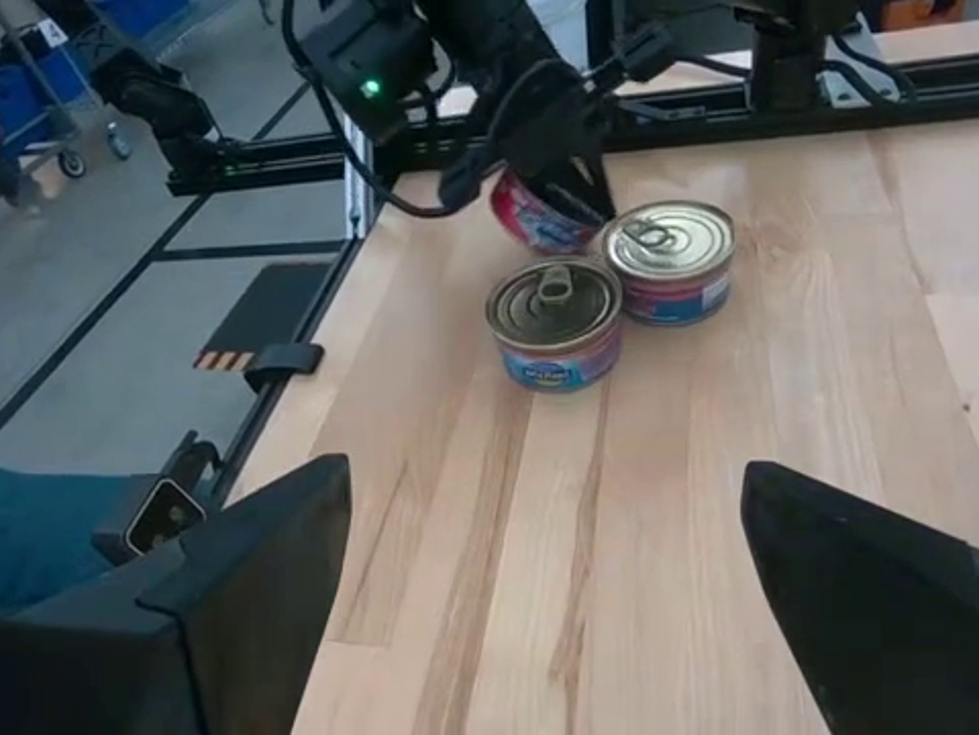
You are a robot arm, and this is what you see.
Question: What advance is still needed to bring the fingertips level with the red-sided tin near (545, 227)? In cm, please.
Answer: 38.4

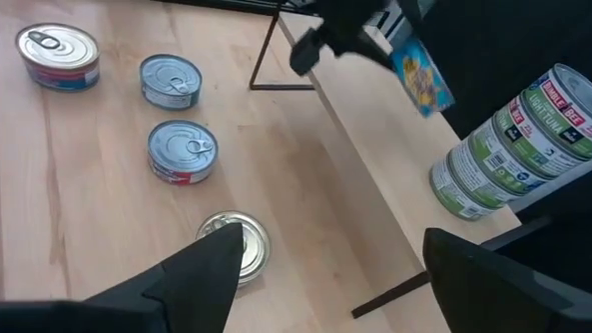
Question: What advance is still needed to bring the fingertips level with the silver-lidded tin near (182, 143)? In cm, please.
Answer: 31.4

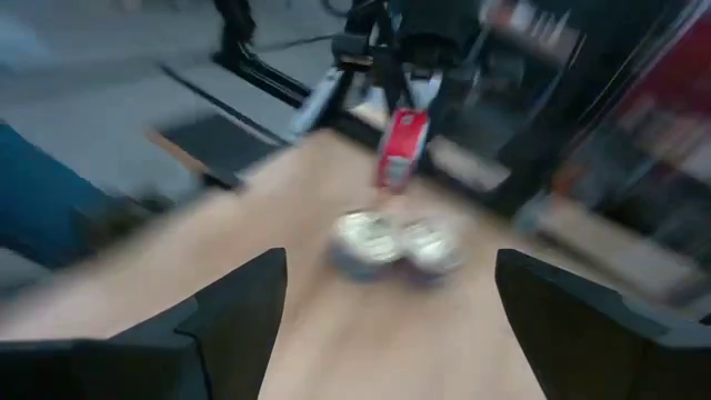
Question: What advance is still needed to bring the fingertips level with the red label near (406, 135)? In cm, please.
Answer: 23.4

